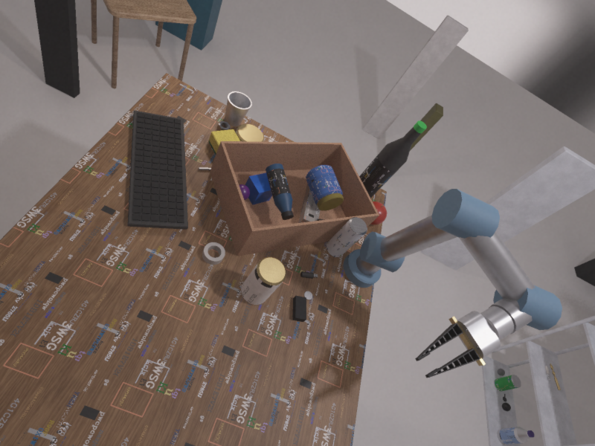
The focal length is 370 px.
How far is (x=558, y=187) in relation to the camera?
181.9cm

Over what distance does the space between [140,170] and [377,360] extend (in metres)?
1.491

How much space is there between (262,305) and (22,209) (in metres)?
1.299

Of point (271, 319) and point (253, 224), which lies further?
point (253, 224)

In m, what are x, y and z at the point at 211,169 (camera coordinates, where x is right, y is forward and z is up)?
(-0.230, 0.990, 0.144)

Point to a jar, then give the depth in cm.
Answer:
(324, 187), 98.5 cm

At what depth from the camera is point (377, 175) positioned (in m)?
1.114

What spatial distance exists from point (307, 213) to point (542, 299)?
1.839 feet

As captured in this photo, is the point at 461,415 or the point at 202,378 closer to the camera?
the point at 202,378

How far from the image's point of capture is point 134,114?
98.3 cm

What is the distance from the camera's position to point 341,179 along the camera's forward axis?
44.03 inches

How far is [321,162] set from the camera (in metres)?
1.155

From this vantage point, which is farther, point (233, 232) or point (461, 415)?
point (461, 415)

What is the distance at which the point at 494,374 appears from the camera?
2.114 meters

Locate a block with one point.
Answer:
[299,308]

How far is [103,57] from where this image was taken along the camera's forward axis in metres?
2.191

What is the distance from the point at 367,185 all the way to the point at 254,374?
2.148 ft

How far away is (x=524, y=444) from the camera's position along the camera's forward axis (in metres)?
1.957

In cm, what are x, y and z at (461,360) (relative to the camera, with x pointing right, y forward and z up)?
(29.6, 66.7, -24.9)
